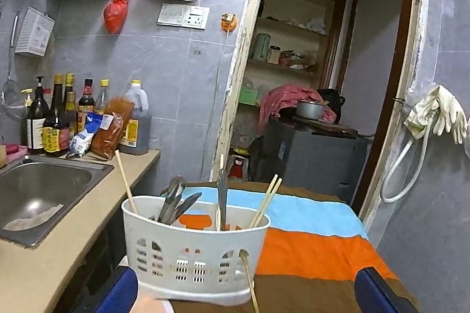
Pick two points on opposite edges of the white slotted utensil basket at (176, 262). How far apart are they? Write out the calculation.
Physical size ≈ 17.5 cm
Edges: (125, 241), (257, 264)
Size in pixels = sqrt((257 - 125)^2 + (264 - 241)^2) = 134 px
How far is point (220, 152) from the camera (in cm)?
97.5
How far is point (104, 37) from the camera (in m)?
0.73
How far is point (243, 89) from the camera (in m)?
1.96
